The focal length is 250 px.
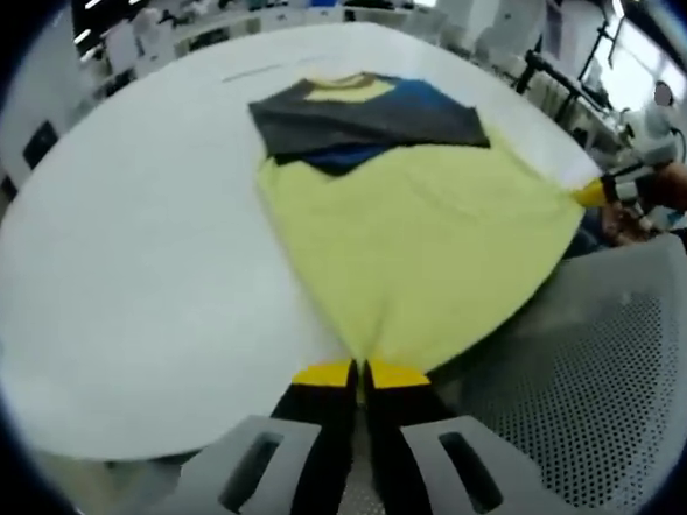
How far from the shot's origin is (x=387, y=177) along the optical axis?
23.7 cm

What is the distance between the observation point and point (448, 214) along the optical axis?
20.5 centimetres

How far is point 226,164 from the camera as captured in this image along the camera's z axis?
0.245 metres

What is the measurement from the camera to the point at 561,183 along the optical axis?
0.879ft

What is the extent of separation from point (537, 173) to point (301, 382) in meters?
0.384

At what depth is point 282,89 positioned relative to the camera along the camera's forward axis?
34.0 cm

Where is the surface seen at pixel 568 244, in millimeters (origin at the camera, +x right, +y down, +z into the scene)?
(232, -13, 177)

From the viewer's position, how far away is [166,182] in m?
0.234

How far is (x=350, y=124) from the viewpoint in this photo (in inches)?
10.68

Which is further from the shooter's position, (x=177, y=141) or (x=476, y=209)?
(x=177, y=141)

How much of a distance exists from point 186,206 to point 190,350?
14.5 centimetres

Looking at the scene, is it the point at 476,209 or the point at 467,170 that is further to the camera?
the point at 467,170

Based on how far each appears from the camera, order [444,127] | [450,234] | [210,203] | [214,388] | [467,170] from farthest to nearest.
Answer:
[444,127], [467,170], [210,203], [450,234], [214,388]

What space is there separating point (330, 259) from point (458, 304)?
0.096m

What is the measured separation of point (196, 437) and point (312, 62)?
24.97 inches

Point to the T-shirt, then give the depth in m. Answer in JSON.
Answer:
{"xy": [412, 214], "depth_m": 0.205}

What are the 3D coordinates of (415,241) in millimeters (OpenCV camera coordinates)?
(56, -12, 186)

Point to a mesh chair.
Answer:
(603, 389)

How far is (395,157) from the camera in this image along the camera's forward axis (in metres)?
0.252

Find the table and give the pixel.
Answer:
[127,249]
